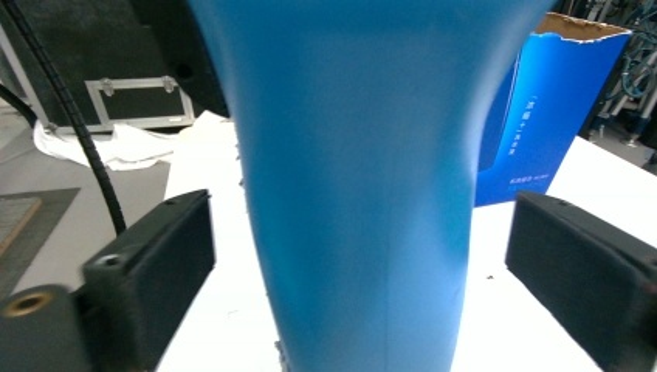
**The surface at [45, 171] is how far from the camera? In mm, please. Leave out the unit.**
1621

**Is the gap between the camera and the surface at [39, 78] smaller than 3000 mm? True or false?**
true

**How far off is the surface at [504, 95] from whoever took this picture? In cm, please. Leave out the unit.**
26.4

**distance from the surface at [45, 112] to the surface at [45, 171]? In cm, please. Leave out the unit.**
31.8

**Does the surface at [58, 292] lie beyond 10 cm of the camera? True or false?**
false

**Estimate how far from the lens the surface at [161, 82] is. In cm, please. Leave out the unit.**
179.3

